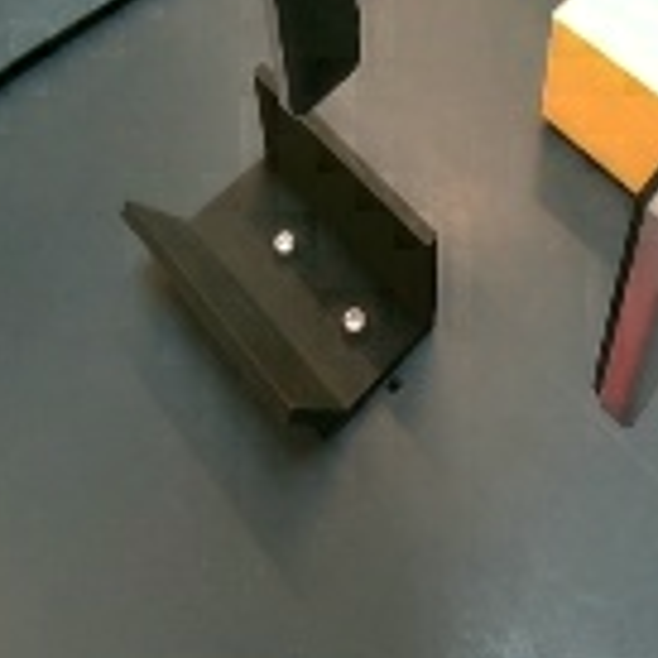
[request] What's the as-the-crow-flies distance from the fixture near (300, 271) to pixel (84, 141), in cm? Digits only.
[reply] 15
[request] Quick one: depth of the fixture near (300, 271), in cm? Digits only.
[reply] 37
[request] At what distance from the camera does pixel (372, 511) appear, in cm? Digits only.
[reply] 32
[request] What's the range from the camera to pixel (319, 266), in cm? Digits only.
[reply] 37
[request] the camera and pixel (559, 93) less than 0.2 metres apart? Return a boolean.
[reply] false
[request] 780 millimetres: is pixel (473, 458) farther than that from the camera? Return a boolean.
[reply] false
